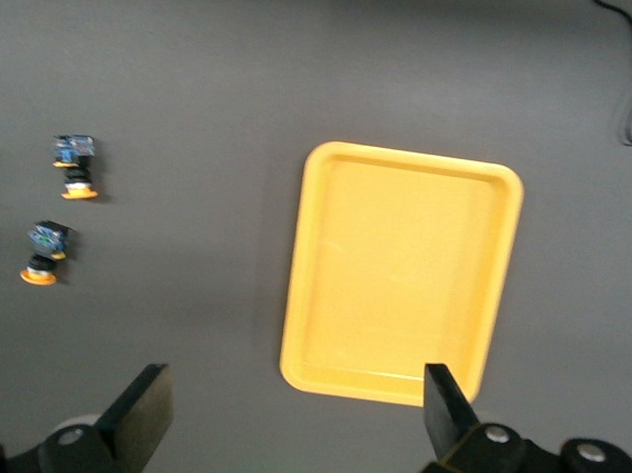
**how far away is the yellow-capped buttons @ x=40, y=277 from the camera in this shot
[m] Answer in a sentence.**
Looking through the camera, the yellow-capped buttons @ x=40, y=277 is about 0.564 metres away.

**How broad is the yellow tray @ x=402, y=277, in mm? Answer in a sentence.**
The yellow tray @ x=402, y=277 is approximately 271 millimetres in width.

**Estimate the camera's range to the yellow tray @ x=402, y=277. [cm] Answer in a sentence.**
The range from the camera to the yellow tray @ x=402, y=277 is 57.6 centimetres.

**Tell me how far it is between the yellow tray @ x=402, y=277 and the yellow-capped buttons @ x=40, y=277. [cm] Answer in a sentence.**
The estimated distance from the yellow-capped buttons @ x=40, y=277 to the yellow tray @ x=402, y=277 is 47.9 centimetres.

